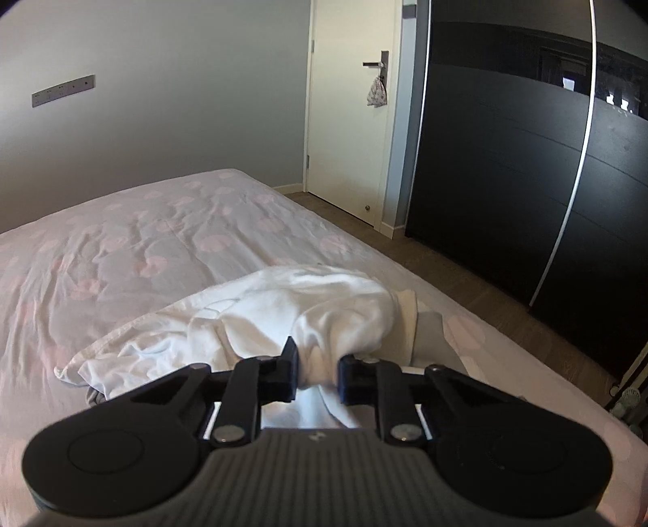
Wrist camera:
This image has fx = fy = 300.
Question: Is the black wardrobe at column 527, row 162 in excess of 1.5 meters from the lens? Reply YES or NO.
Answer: NO

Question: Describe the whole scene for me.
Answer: A bed with a pale pink patterned cover fills most of the view, with a crumpled white cloth on it in front of a black gripper. Behind it are a plain grey wall, a closed white door with something small hanging from the handle, and a glossy dark wardrobe on the right. The floor looks like wood.

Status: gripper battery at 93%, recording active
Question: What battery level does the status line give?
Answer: 93%

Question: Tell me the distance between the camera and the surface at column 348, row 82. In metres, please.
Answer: 1.61 meters

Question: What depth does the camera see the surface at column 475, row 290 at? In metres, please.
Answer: 1.33 meters

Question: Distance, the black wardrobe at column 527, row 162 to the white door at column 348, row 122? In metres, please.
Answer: 1.12 meters

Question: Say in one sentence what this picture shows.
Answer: A black two-jaw gripper is over a bed in a bedroom, at a bunched-up white cloth.

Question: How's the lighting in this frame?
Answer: Soft and fairly dim, but clear enough

